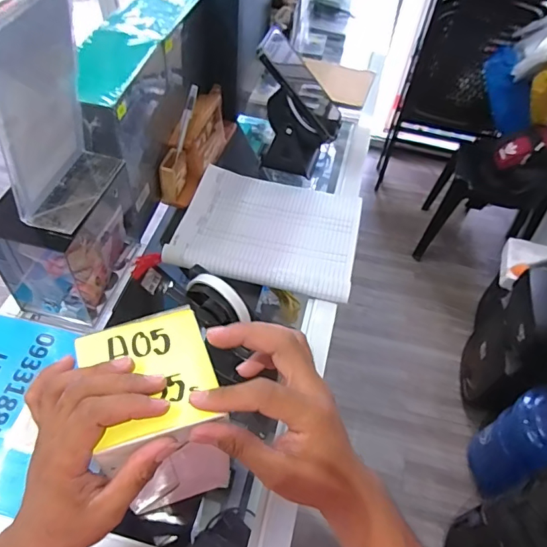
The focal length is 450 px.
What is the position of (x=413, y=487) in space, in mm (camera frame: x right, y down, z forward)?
(452, 704, 1425)

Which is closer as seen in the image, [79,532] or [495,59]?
[79,532]

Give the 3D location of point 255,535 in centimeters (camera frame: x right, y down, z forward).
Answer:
(-1.8, 25.0, 39.7)

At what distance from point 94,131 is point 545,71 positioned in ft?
5.690

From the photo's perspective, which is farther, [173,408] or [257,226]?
[257,226]

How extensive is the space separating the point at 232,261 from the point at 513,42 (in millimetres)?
1739

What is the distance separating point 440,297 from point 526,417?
0.735 m

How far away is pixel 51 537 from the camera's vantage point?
26.6cm

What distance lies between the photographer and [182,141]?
65.6cm

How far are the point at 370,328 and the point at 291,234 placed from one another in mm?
1265

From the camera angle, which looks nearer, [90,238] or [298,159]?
[90,238]

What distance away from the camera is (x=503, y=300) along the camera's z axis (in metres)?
1.572

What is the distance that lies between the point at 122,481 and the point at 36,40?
352 mm

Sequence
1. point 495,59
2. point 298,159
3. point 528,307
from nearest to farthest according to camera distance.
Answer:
point 298,159 → point 528,307 → point 495,59

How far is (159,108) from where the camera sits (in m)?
0.644

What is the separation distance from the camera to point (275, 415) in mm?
288

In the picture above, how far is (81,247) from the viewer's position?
484 millimetres

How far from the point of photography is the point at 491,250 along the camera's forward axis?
2.160 m

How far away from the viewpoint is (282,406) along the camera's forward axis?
0.288 metres

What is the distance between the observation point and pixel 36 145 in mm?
420

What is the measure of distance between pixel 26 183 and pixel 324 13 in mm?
1378

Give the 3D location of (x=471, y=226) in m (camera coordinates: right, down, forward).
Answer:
(0.925, -0.201, 2.262)

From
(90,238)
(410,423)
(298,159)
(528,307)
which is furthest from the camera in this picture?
(410,423)
